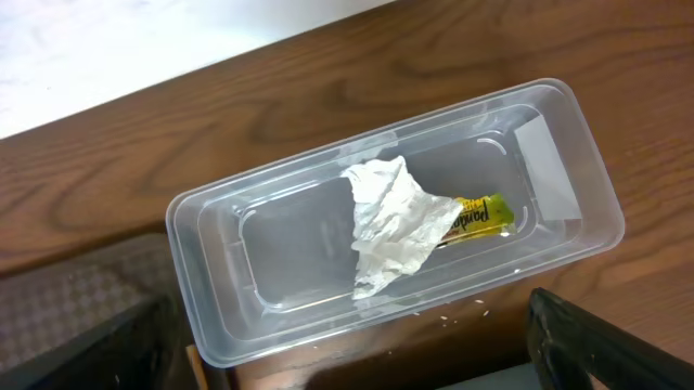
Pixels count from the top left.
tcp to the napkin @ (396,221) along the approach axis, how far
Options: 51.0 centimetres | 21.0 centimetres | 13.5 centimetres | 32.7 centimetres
21.0 centimetres
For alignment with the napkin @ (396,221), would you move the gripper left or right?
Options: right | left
right
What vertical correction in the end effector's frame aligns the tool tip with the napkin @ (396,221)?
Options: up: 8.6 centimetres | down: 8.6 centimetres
down: 8.6 centimetres
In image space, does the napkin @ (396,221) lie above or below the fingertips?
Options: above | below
above
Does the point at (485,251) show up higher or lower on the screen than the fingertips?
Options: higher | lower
higher
